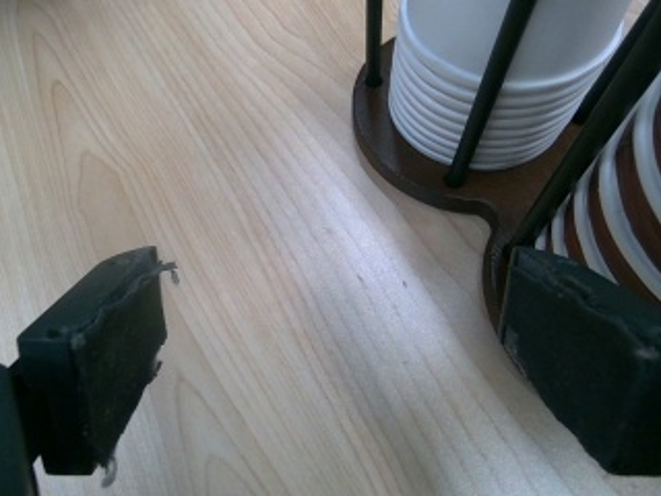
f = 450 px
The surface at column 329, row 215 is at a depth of 19.6 centimeters.
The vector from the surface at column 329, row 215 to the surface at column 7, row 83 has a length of 20.5 centimeters.
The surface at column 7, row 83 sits 24.0 centimeters from the camera.
